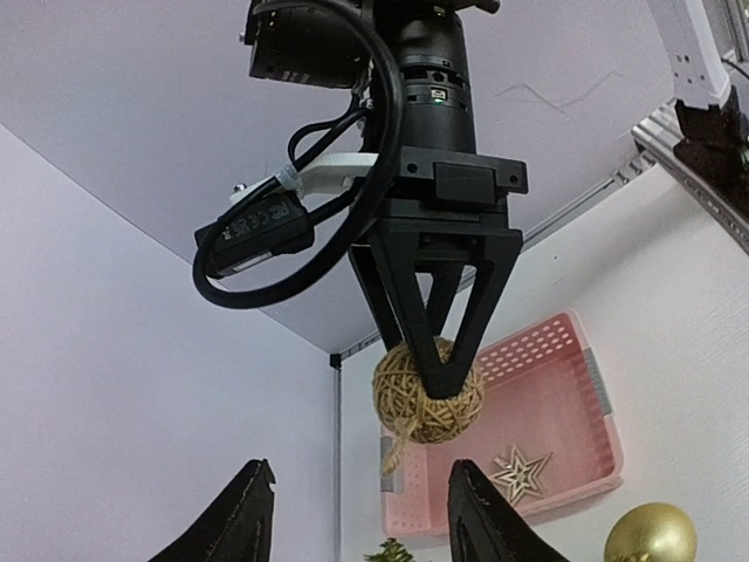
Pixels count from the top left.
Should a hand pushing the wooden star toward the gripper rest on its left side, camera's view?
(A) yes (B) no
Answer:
B
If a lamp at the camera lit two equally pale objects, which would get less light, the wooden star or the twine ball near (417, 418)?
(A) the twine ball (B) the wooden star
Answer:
B
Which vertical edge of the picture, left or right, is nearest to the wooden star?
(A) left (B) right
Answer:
B
